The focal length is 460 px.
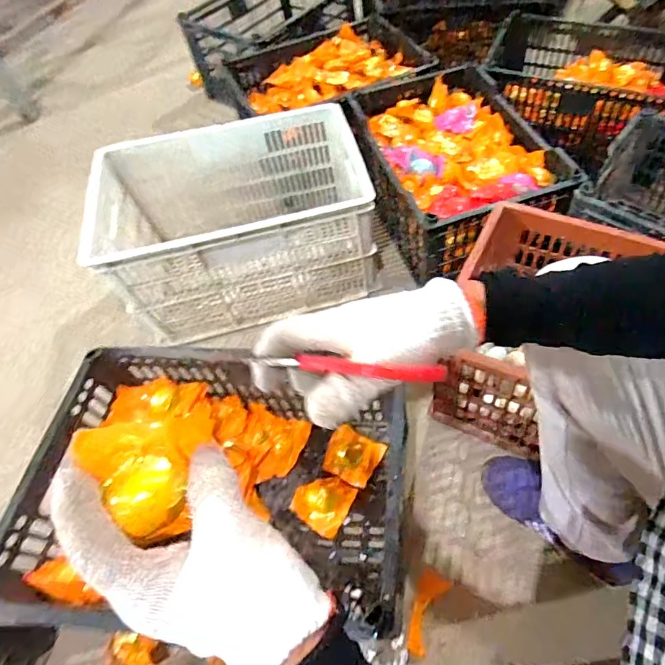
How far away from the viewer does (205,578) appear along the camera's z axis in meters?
0.256

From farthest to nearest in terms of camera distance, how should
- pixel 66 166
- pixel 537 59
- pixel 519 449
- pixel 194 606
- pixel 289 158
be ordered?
pixel 66 166
pixel 537 59
pixel 289 158
pixel 519 449
pixel 194 606

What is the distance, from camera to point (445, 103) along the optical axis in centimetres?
95.2

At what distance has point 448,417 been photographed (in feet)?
2.537

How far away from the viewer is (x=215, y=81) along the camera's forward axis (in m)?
1.367

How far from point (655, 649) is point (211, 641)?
0.998ft

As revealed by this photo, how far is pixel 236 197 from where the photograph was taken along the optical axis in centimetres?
104.6

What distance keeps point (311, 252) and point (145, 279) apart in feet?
0.901

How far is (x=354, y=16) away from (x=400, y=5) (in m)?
0.331

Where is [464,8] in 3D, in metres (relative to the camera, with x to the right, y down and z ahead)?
(0.357, -0.878, 1.132)

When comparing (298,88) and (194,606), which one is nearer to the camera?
(194,606)

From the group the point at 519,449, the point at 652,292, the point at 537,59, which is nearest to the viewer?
the point at 652,292

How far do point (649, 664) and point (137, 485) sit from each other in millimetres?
360

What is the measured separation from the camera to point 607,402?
366 mm

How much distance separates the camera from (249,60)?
113.3 cm

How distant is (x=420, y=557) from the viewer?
678 mm

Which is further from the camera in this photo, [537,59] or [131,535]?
[537,59]

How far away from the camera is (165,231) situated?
3.475 feet

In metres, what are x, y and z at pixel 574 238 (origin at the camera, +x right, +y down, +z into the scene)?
(0.389, -0.152, 0.675)

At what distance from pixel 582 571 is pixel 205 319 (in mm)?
748

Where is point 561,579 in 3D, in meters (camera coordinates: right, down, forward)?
(0.321, 0.338, 0.625)

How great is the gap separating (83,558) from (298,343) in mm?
157

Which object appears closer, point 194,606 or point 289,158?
point 194,606
